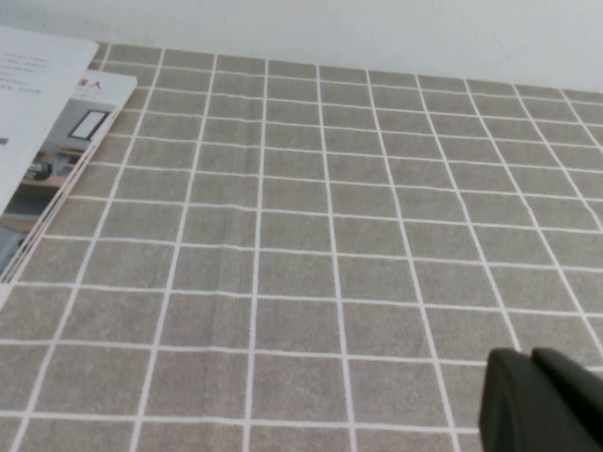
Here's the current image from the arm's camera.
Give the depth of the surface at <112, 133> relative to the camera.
Roughly 428 mm.
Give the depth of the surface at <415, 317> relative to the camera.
Roughly 325 mm.
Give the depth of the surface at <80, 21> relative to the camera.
Roughly 533 mm.
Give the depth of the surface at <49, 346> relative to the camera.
Roughly 281 mm.
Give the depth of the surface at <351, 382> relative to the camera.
Roughly 287 mm.
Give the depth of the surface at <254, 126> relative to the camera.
Roughly 460 mm.
